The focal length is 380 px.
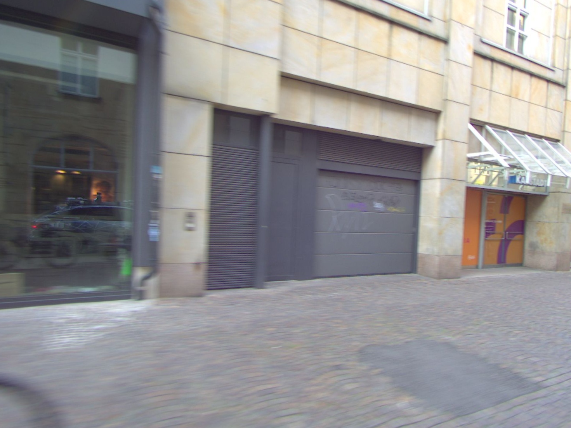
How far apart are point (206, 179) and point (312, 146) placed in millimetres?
2466

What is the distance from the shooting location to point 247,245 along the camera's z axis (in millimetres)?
7029

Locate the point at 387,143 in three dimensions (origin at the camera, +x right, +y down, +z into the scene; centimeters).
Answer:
(240, -160, 898)

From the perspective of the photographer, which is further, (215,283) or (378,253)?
(378,253)

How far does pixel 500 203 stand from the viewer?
1179 centimetres

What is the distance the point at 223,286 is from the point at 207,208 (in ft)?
4.58

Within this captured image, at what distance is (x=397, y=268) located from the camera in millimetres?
9472

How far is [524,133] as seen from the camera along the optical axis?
10680mm

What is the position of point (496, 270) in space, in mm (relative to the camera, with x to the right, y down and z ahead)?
(5850, 1511, 10308)

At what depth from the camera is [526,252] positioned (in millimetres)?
12140

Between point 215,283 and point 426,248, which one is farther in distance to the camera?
point 426,248

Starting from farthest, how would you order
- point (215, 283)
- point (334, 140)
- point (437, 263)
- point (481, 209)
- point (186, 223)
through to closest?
point (481, 209) → point (437, 263) → point (334, 140) → point (215, 283) → point (186, 223)

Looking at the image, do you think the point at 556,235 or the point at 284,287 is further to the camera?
the point at 556,235

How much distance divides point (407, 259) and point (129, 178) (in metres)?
6.85

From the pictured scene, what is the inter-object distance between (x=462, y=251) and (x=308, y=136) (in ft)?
20.4

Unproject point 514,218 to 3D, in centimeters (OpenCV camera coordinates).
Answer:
(753, 14, 1222)

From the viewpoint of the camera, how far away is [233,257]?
702 cm

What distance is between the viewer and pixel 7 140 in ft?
36.1

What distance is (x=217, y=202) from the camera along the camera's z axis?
22.4ft

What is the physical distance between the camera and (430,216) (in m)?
9.17

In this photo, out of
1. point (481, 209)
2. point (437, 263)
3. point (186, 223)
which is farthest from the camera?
point (481, 209)

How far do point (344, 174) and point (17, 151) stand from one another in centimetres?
922

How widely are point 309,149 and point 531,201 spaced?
8.48 metres
